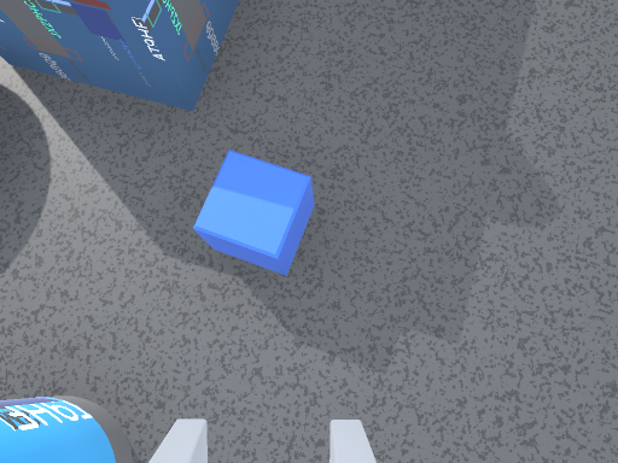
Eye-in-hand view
- Are the gripper and the cube located at (x=256, y=211) aligned to within 1.6 inches? (yes/no)
= no
- Relative to the gripper's current aim, how far over and up or down is the spot at (x=103, y=148) (inches)? Digits only. Count right and down as positive.
= (-3.3, -4.0)
- Operator here: in the gripper camera, should I jog up or down to aim at the spot at (x=51, y=312)?
= up
